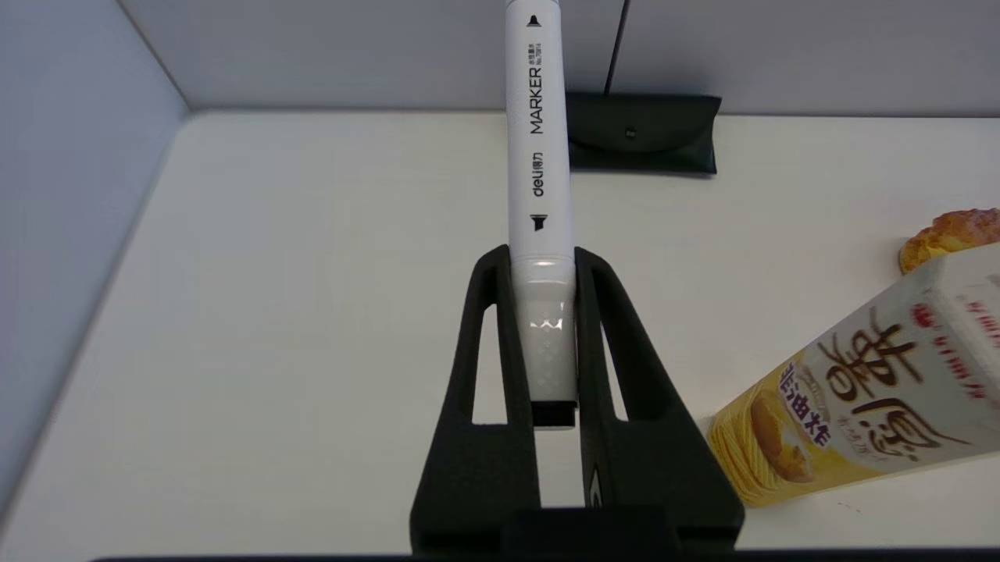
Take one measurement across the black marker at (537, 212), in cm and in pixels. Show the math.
True size ≈ 1.5 cm
Edges: (508, 214), (571, 211)
Size in the image = √((571 − 508)² + (214 − 211)²) = 63 px
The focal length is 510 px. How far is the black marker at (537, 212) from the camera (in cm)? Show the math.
Depth = focal length × true size / size in the image = 510 × 1.5 / 63 = 12.1 cm
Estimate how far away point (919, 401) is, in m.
0.174
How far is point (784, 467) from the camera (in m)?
0.260
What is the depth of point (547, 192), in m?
0.118
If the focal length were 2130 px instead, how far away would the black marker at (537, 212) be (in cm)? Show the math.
Depth = focal length × true size / size in the image = 2130 × 1.5 / 63 = 50.7 cm
